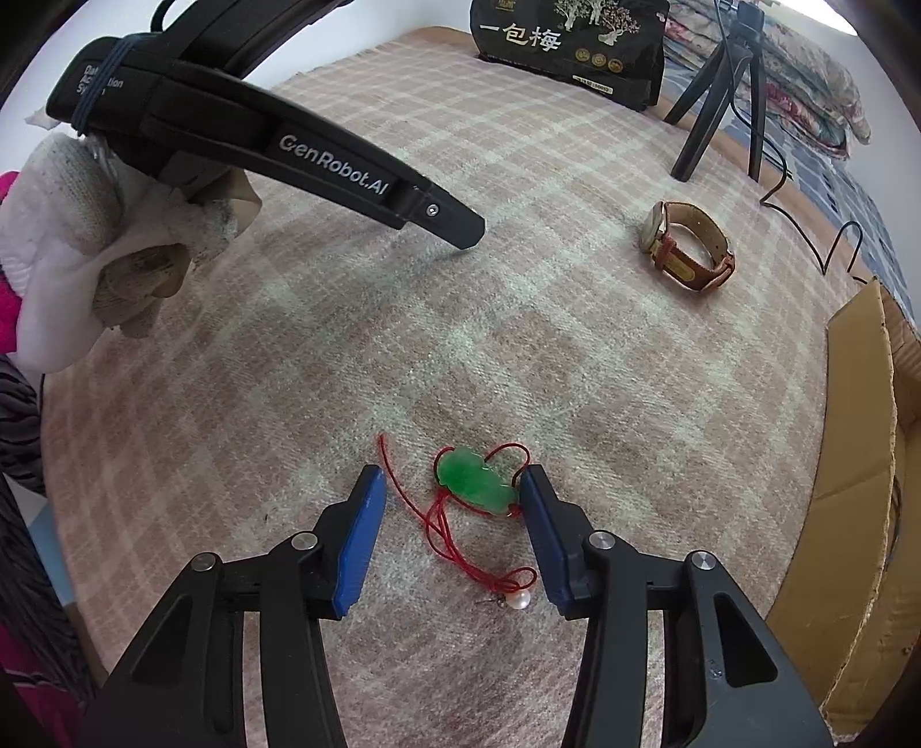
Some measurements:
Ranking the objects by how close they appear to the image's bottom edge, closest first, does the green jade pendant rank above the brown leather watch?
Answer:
yes
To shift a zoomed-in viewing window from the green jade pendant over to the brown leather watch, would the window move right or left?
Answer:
right
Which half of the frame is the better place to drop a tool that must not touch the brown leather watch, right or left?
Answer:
left
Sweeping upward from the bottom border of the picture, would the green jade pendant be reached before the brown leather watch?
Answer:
yes
